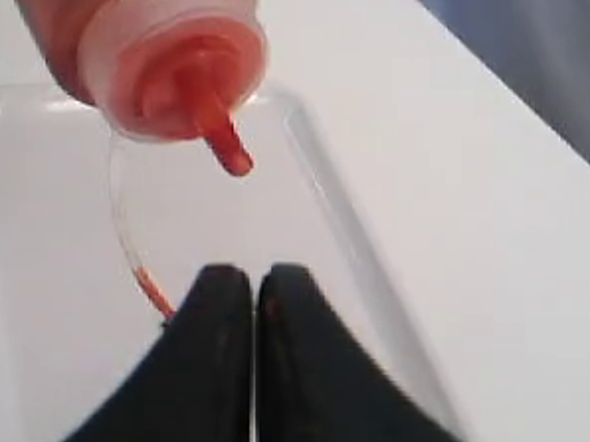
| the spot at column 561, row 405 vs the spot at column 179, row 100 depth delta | 0.24m |
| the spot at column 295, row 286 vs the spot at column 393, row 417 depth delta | 0.03m |
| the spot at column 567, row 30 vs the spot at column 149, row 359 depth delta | 1.02m |
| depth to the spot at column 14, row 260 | 0.43m |
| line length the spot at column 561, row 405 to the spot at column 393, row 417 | 0.39m |
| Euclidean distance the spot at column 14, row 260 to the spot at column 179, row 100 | 0.24m |
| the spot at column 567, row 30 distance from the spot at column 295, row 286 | 1.07m |
